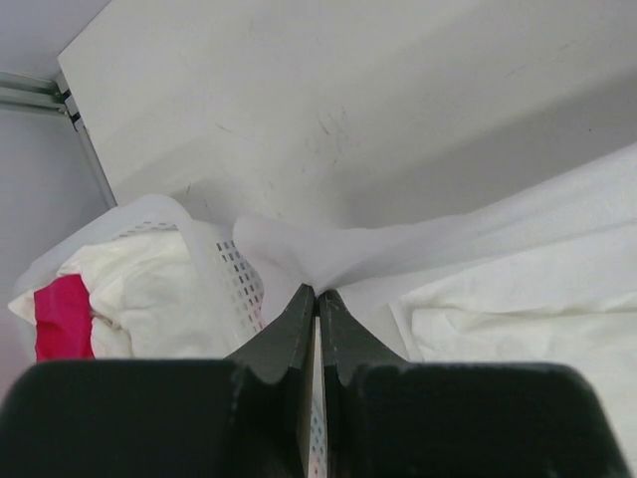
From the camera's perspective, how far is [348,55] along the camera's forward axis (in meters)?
0.303

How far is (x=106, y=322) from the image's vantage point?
0.321m

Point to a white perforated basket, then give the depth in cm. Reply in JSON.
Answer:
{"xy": [235, 266], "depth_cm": 32.3}

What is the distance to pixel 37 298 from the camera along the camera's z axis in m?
0.353

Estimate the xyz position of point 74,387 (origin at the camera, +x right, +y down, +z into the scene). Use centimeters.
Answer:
(-2.1, 1.2, 3.2)

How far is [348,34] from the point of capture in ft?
0.983

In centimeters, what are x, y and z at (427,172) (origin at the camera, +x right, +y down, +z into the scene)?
(8.1, -5.5, 29.5)

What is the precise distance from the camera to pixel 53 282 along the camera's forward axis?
335 mm

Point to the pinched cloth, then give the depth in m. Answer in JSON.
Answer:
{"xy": [299, 249], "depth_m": 0.167}

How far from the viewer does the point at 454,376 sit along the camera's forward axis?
0.107ft

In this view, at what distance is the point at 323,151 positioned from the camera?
326mm

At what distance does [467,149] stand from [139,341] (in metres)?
0.280

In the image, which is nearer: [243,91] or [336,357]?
[336,357]

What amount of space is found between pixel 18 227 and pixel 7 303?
3.24 inches

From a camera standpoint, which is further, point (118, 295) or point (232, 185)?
point (232, 185)

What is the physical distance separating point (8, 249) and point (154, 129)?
0.639 feet

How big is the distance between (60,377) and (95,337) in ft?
1.073

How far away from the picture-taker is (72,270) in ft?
1.071

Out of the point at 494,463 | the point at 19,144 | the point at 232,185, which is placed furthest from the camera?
the point at 19,144
